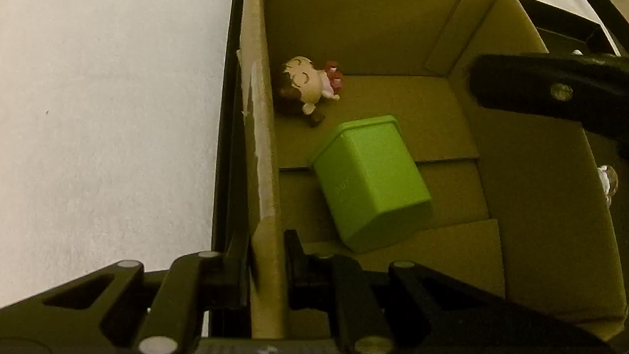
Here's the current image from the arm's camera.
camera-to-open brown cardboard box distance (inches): 4
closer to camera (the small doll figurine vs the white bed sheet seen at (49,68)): small doll figurine
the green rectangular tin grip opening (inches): 2
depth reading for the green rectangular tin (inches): 6
